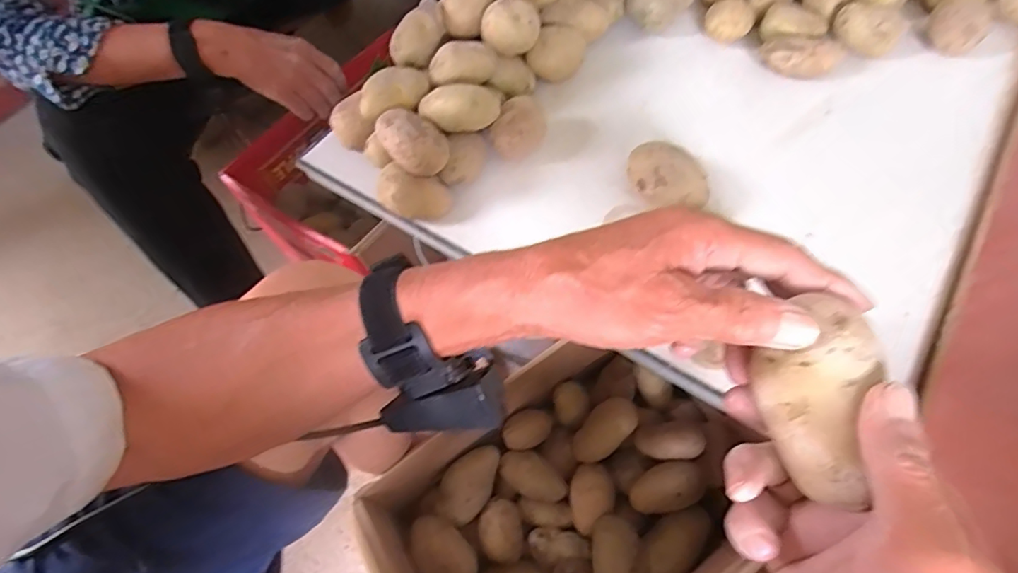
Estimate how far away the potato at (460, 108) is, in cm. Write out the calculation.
Endpoints: (417, 108), (501, 108)
Physical size ≈ 7.9 cm
Size in pixels = 501 - 417 = 84 px
Focal length ≈ 540 px
Distance from the camera = focal length · physical size / size in pixels = 540 · 7.9 / 84 = 50.8 cm
